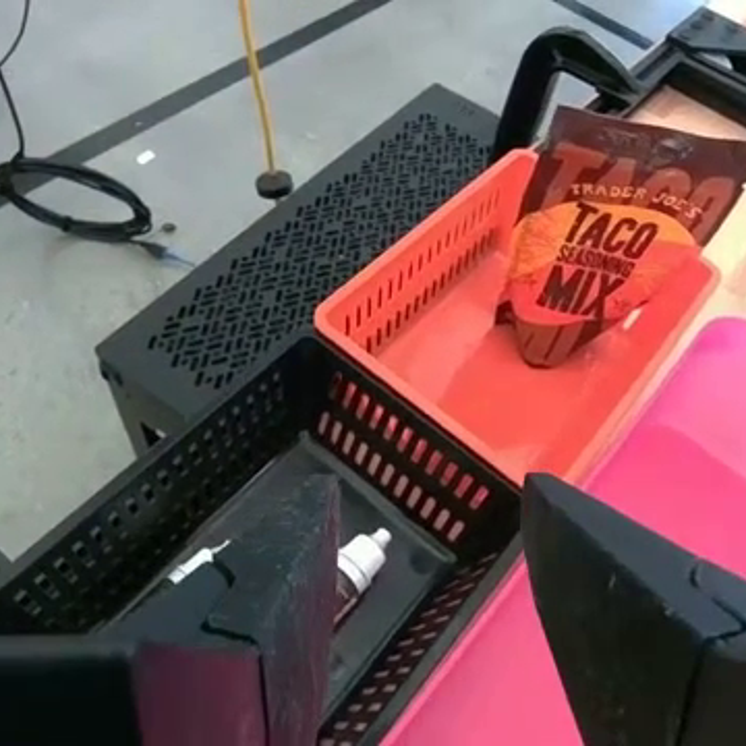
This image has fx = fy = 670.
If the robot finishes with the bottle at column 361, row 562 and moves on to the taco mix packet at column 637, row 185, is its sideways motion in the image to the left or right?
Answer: Right
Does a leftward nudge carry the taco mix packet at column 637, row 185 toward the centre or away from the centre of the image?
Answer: Toward the centre
